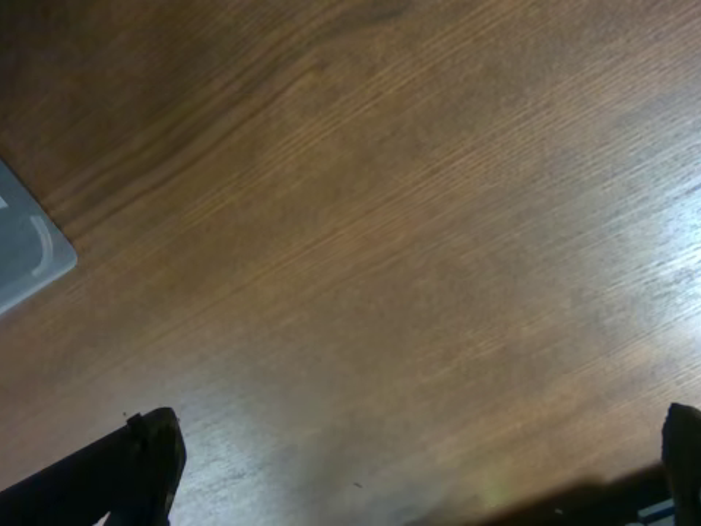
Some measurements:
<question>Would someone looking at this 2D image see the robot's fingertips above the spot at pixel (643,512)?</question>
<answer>yes</answer>
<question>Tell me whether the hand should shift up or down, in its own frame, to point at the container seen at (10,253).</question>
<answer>down</answer>
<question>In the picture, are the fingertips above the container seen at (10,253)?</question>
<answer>no</answer>
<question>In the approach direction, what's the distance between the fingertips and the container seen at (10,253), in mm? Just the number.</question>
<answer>168</answer>
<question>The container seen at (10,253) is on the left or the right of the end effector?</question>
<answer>left</answer>
